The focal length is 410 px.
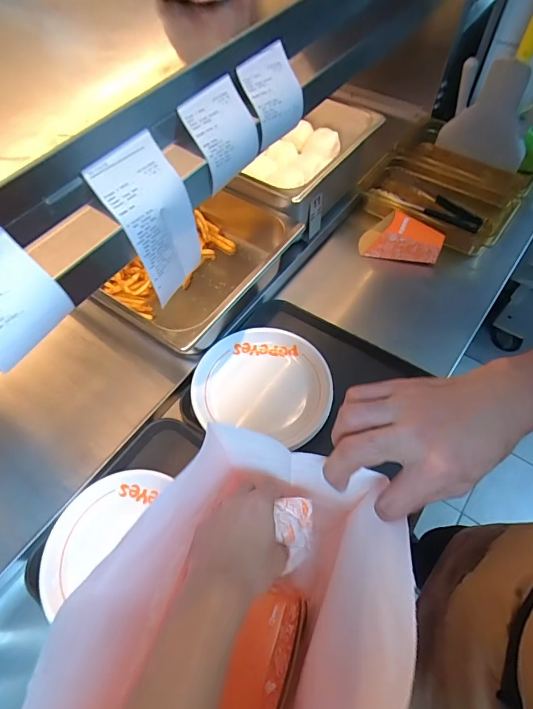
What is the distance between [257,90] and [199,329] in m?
0.31

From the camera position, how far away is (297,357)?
27.90 inches

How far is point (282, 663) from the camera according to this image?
0.41 meters

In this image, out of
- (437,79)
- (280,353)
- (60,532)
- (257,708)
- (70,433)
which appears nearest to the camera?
(257,708)

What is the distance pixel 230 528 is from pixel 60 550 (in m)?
0.36

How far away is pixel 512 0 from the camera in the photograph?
94.2cm

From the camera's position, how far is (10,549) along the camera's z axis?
558mm

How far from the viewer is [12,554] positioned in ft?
1.83

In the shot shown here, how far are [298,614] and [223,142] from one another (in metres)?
0.50

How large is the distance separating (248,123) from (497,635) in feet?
1.87

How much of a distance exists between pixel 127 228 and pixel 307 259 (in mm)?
545

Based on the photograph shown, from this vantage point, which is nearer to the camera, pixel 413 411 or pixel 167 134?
pixel 413 411

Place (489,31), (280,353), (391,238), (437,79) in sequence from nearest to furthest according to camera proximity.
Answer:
(280,353) → (391,238) → (489,31) → (437,79)

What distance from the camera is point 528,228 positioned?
1.04 metres

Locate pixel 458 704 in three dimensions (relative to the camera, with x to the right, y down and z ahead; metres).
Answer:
(0.198, 0.361, 0.419)

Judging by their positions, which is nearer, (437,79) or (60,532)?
(60,532)

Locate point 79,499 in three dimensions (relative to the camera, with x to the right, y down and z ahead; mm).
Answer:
(-272, 211, 592)

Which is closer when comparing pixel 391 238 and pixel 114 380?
pixel 114 380

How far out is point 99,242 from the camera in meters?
0.36

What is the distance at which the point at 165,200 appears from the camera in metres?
0.39

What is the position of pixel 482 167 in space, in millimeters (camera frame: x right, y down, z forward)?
(533, -463, 1003)

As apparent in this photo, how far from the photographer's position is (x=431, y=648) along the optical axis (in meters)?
0.52

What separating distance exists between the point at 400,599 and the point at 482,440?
0.12 meters
